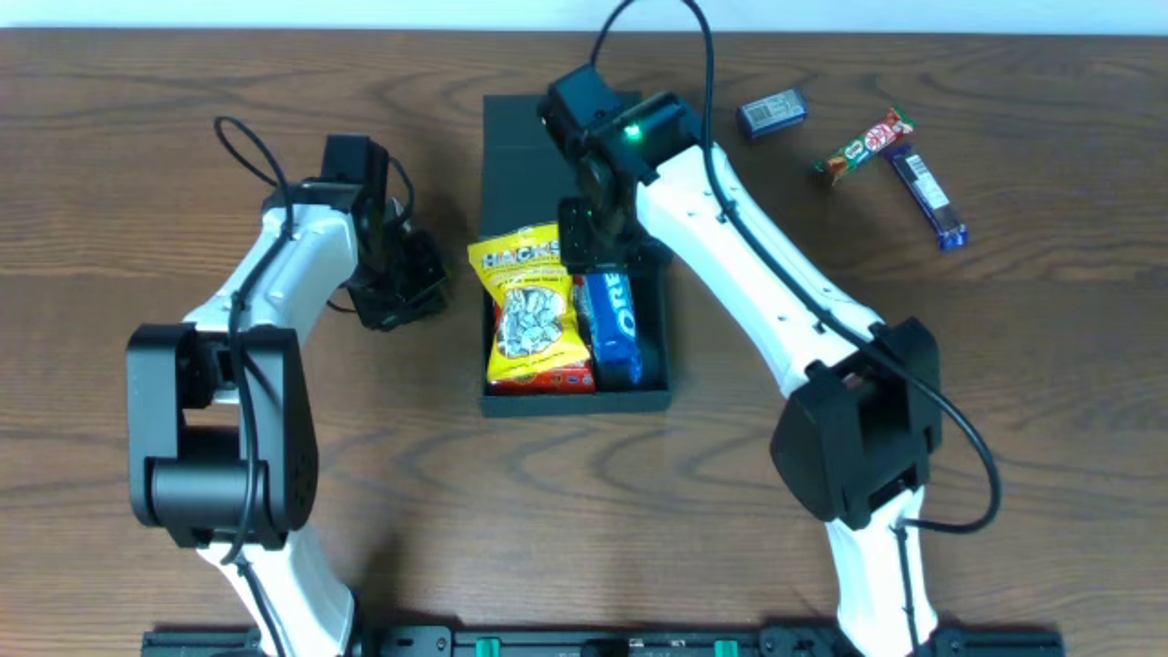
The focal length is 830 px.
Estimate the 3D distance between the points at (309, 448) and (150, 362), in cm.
10.5
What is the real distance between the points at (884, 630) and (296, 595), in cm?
43.6
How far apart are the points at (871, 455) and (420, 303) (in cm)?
48.1
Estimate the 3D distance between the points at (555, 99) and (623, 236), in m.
0.124
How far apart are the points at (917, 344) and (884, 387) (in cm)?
6.5
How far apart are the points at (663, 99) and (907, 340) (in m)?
0.236
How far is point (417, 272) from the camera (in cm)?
81.6
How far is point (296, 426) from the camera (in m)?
0.498
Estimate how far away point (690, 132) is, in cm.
56.7
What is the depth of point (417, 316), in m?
0.848
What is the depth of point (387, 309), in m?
0.827
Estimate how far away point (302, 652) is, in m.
0.649
